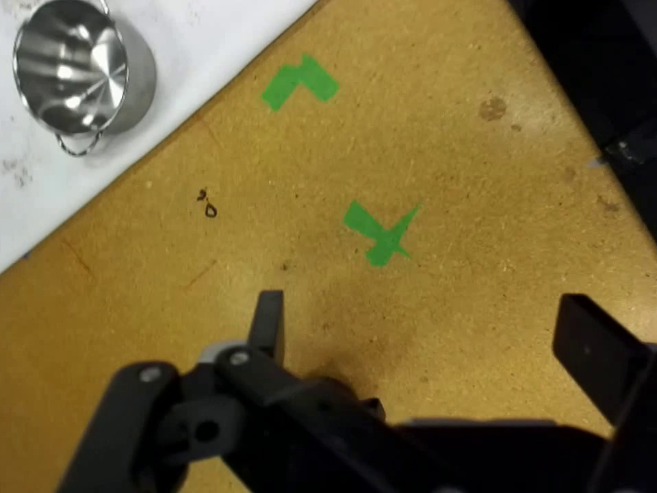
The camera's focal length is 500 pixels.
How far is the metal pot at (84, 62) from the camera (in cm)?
47.0
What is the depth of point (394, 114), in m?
0.45
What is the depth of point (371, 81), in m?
0.45
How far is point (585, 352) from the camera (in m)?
0.14
